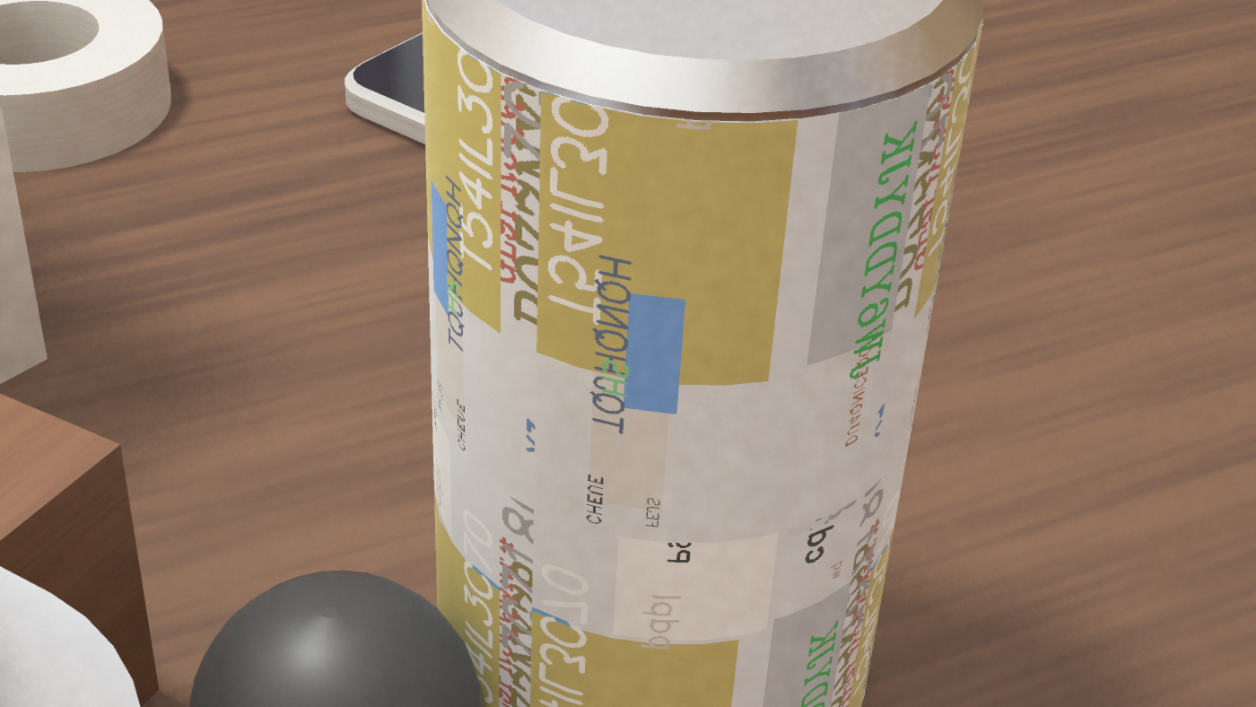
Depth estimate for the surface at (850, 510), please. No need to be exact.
The depth is 231 mm.
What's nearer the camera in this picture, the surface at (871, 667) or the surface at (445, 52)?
The surface at (445, 52) is nearer the lens.
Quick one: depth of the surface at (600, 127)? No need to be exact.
I'd estimate 190 mm.
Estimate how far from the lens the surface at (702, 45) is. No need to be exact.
The depth is 190 mm.
